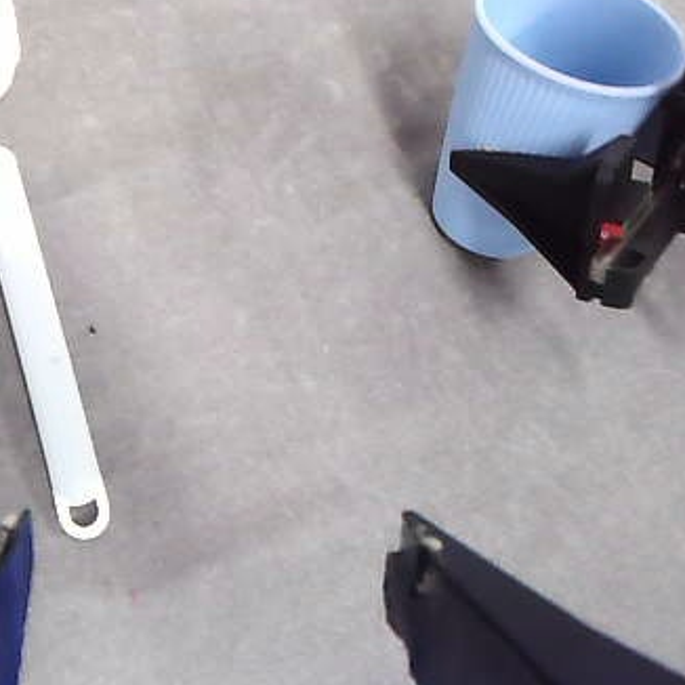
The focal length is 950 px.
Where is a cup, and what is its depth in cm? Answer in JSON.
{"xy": [559, 80], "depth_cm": 35.9}
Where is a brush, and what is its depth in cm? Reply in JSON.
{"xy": [24, 301], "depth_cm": 37.9}
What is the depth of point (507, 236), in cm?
43.2
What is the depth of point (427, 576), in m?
0.114
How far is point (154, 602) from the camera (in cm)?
35.3
